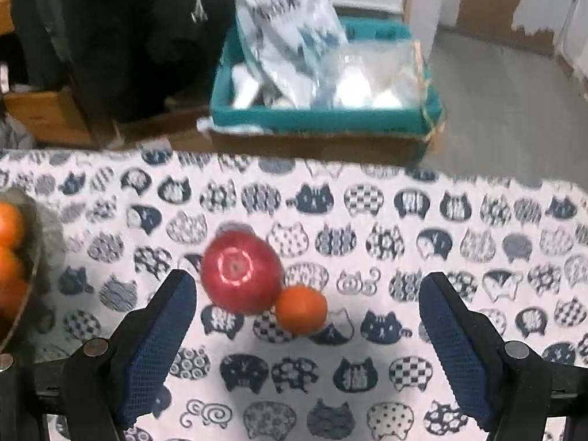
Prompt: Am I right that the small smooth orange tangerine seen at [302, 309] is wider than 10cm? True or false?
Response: false

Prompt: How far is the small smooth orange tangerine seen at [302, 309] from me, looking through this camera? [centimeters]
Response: about 27.2cm

